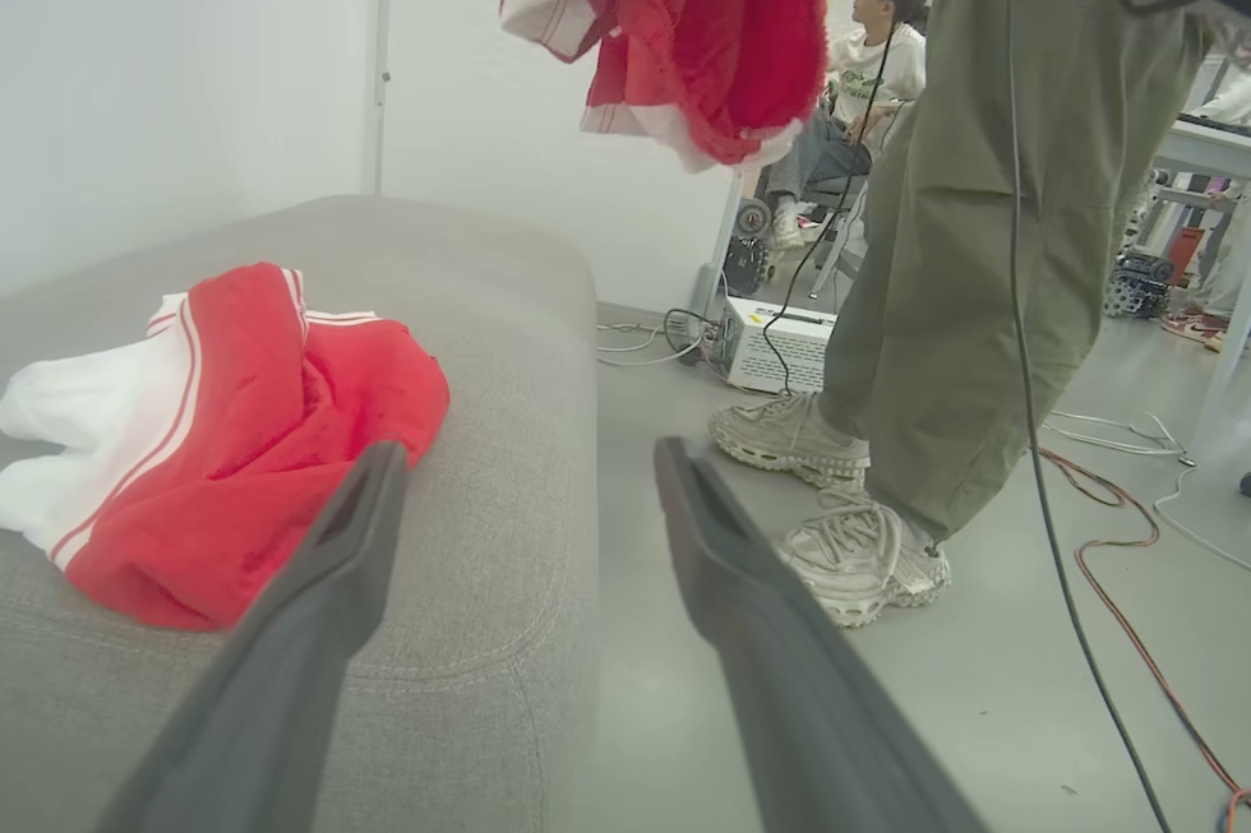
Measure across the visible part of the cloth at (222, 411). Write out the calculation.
True size: about 20.7 cm
Edge pixels: (53, 561), (334, 313)
Size in pixels = sqrt((334 - 53)^2 + (561 - 313)^2) = 375 px
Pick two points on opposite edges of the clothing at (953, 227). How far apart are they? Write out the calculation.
True size: about 27.3 cm
Edge pixels: (867, 195), (1104, 284)
Size in pixels = sqrt((1104 - 867)^2 + (284 - 195)^2) = 253 px
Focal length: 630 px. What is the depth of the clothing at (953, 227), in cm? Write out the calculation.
Distance from the camera = focal length * true size / size in pixels = 630 * 27.3 / 253 = 68.0 cm
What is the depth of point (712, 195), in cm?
149.6
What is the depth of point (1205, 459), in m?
1.297
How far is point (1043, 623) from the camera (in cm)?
82.9
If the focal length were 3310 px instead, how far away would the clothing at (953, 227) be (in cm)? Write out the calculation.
Distance from the camera = focal length * true size / size in pixels = 3310 * 27.3 / 253 = 357.2 cm
